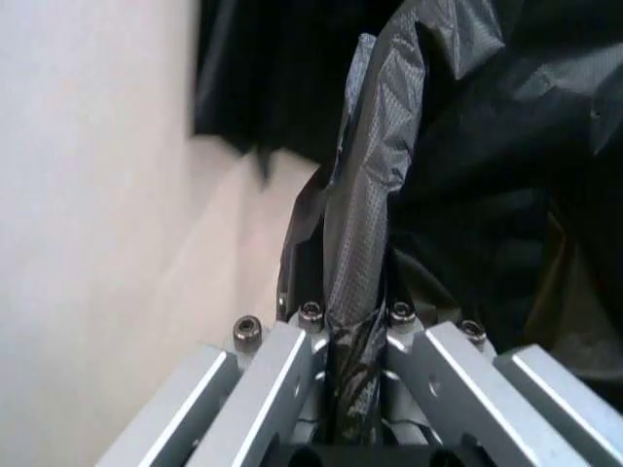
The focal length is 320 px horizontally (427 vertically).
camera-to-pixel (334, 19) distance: 11.7in
